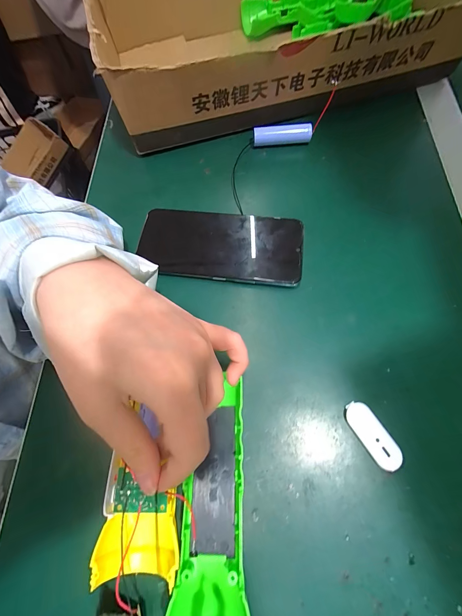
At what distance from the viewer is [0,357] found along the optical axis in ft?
0.72

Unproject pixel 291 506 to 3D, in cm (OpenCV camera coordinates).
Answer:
(4.4, 14.2, 18.4)

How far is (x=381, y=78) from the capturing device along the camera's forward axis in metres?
0.30

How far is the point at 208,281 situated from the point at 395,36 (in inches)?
12.46

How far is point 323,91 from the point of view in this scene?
293 millimetres

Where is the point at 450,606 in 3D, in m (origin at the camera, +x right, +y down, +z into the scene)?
(0.139, 0.189, 0.162)

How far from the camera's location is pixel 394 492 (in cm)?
18.2

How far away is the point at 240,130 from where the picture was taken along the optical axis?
0.31 metres

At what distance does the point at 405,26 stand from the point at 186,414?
0.41 meters

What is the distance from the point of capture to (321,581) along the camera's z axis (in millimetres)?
168

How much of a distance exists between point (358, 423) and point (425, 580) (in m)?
0.10

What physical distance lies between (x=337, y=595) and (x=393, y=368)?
0.517 ft

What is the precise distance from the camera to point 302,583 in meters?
0.17

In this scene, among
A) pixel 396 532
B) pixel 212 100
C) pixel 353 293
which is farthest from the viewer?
pixel 212 100

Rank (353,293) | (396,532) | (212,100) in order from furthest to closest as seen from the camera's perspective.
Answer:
(212,100) → (353,293) → (396,532)

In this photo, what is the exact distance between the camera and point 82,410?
0.390ft

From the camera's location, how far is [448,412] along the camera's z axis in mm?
200

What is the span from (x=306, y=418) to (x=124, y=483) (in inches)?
5.44

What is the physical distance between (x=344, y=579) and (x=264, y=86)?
42.4 centimetres

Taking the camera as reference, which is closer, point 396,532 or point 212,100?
point 396,532

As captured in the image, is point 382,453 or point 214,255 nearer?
point 382,453

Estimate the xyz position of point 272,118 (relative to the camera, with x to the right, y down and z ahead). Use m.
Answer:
(0.049, -0.225, 0.305)

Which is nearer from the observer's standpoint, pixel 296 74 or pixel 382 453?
pixel 382 453
